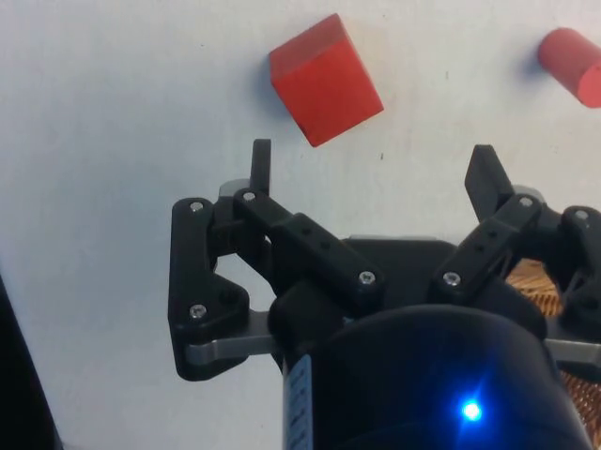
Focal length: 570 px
The estimated width of the red block near (320, 79) is 1.9 inches.
The red block near (320, 79) lies at roughly 12.5 inches from the camera.
